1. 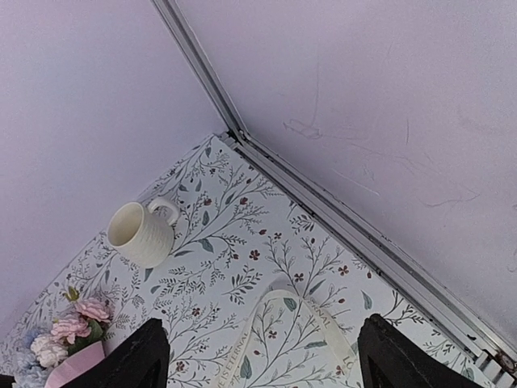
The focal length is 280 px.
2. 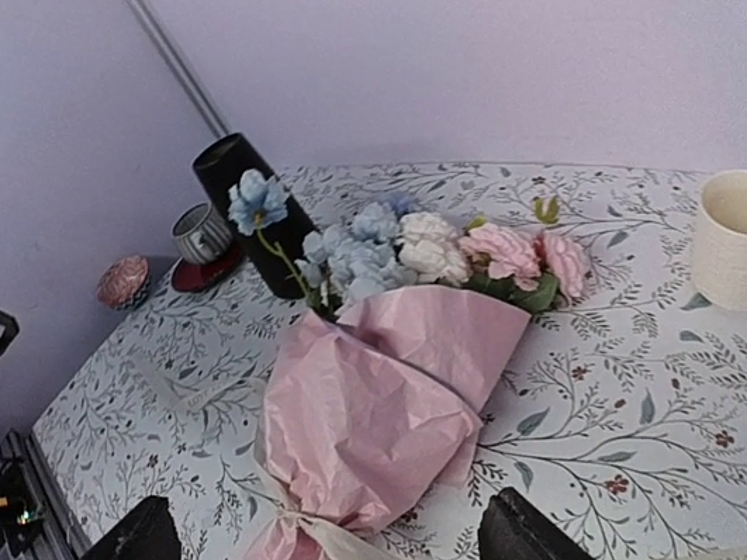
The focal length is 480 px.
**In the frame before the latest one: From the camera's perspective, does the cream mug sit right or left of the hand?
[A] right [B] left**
B

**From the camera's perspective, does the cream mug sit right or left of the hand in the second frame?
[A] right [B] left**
A

